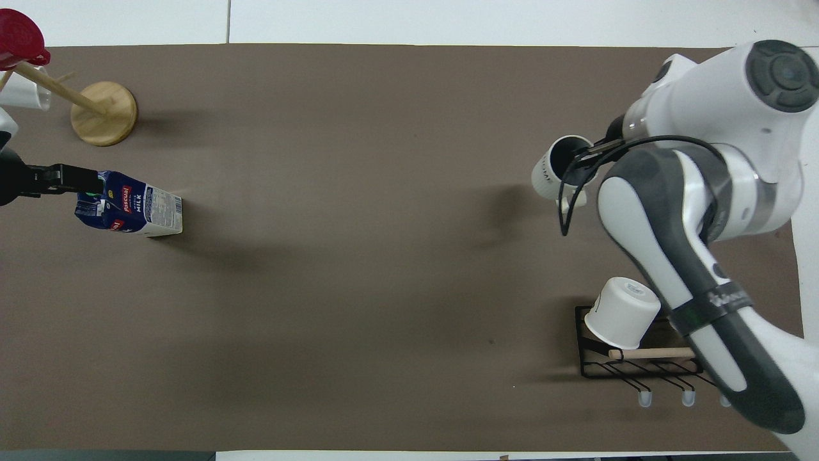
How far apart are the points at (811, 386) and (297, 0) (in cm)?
99.1
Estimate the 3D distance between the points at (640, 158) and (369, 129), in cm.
57.6
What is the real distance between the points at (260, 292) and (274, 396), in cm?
19.4
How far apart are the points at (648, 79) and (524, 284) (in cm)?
48.7
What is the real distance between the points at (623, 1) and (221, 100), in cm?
85.5
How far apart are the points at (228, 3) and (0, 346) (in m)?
0.805
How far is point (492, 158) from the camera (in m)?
0.874
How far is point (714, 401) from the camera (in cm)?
81.5
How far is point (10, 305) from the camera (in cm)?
84.1
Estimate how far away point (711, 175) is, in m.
0.384
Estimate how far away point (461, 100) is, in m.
0.886
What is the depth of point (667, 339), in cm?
83.6
